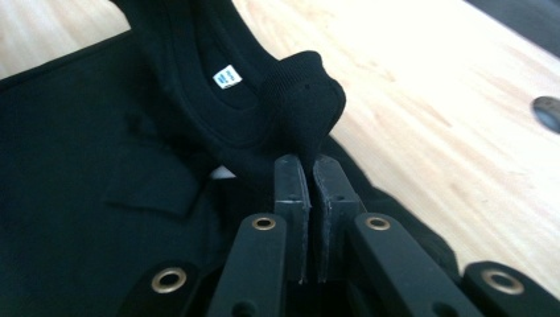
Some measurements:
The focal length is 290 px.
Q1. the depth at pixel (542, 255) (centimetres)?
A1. 22.5 centimetres

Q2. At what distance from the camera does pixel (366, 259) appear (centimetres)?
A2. 6.3 centimetres

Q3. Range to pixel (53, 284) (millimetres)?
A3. 189 millimetres

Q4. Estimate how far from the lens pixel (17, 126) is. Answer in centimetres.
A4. 24.1 centimetres

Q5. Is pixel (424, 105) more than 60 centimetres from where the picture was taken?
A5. no

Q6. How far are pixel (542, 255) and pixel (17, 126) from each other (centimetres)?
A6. 44.1 centimetres

